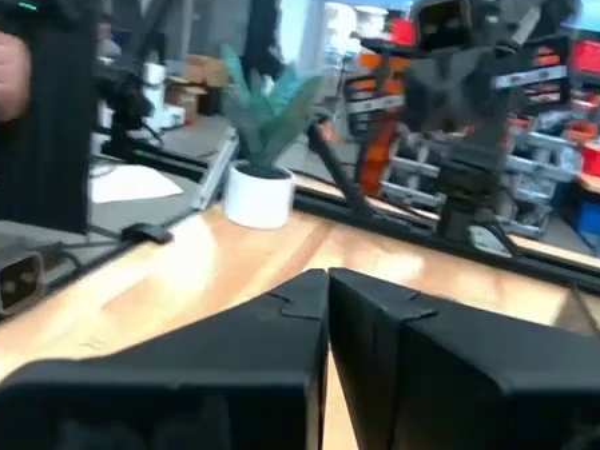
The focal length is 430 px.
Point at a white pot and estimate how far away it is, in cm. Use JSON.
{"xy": [257, 198], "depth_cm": 60.0}
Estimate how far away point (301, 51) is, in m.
4.110
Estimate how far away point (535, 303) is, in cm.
54.8
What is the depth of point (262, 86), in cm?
59.4
